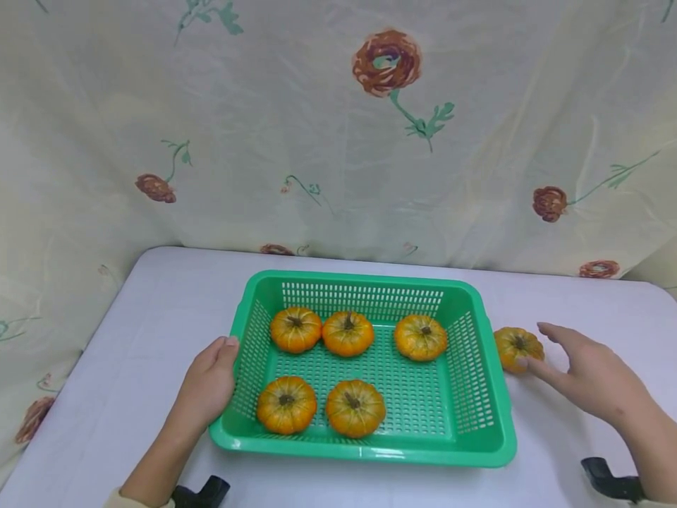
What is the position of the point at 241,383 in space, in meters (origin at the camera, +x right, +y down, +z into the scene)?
(-0.126, 0.187, 0.467)

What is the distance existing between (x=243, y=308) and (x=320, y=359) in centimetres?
15.3

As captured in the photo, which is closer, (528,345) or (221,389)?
(221,389)

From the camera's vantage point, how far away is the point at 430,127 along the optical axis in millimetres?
447

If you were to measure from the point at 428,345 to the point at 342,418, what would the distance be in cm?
16.9

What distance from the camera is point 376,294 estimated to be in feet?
2.041

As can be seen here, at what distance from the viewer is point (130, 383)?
0.542 metres

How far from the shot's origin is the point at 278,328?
0.544 meters

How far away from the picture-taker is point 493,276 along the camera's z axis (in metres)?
0.687

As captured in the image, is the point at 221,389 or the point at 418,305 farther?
the point at 418,305

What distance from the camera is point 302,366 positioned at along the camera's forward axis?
0.552 m

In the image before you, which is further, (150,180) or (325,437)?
(150,180)

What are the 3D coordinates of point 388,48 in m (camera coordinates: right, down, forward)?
(0.050, -0.228, 0.359)

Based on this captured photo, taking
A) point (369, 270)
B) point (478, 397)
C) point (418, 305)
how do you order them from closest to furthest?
1. point (478, 397)
2. point (418, 305)
3. point (369, 270)

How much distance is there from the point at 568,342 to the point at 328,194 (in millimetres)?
390

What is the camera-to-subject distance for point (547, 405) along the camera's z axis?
520 millimetres

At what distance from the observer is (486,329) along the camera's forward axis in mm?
494

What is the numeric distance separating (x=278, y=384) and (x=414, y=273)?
1.127ft

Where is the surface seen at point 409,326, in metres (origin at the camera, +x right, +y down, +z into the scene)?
(0.107, 0.123, 0.548)

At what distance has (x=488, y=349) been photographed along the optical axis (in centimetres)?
47.8

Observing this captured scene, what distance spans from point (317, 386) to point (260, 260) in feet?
0.971

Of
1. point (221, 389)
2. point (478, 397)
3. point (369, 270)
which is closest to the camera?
point (221, 389)

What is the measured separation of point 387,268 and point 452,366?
0.775ft
